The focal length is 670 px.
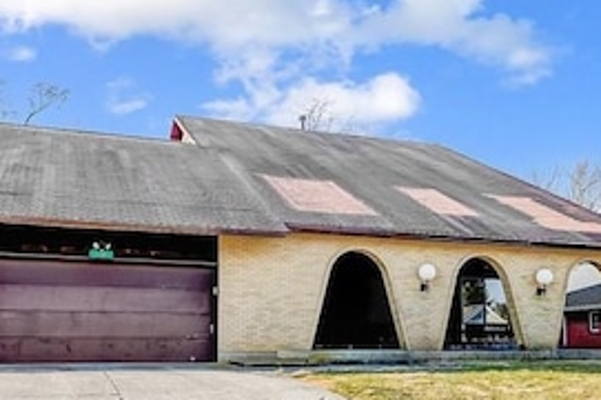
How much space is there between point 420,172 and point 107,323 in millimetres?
10337

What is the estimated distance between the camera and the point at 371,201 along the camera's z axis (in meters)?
15.7

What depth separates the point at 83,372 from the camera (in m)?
10.5

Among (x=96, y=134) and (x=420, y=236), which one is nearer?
(x=420, y=236)

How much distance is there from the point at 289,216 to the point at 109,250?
11.9ft

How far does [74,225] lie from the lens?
11708 mm

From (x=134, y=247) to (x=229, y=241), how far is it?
1924mm

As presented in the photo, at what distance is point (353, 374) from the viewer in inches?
420

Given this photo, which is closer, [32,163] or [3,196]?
[3,196]

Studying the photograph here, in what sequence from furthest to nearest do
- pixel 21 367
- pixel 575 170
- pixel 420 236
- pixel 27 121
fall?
pixel 575 170, pixel 27 121, pixel 420 236, pixel 21 367

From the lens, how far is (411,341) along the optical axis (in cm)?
1394

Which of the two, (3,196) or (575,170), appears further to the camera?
(575,170)

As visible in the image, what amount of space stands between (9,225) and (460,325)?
44.6 feet

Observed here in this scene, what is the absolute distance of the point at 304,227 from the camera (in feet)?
43.9

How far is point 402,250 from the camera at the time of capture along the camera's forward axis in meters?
14.2

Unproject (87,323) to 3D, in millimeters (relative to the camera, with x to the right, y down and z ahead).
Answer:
(-4112, 2403, 12675)

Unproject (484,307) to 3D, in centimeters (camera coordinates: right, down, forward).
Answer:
(588, 352, 2145)

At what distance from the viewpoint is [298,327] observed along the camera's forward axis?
13.4m

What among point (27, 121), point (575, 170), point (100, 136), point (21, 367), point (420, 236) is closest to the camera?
point (21, 367)

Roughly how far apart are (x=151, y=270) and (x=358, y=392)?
19.6 feet

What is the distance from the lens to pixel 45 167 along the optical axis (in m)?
14.1

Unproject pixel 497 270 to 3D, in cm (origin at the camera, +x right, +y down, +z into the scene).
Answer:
(444, 163, 1520)

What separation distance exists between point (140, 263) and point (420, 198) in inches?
279
